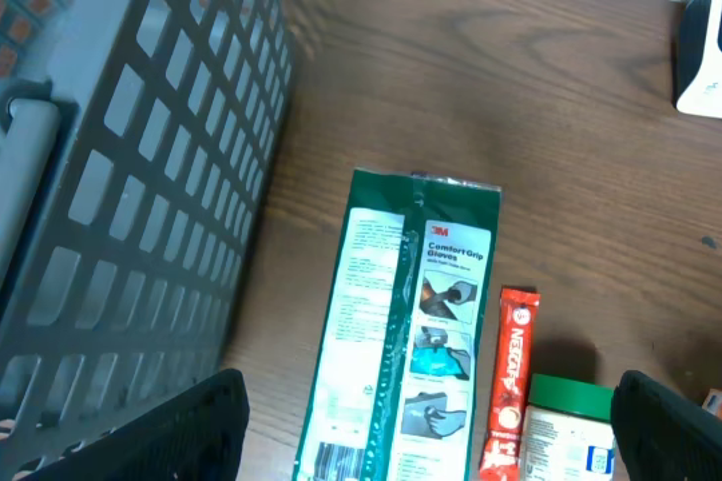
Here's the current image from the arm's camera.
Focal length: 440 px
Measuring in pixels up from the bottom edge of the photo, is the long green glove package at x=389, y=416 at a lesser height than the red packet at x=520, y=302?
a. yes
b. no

a

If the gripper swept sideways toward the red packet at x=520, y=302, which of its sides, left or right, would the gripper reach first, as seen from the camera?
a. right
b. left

b

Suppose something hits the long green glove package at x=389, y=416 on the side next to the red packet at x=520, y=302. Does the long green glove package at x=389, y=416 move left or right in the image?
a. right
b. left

b

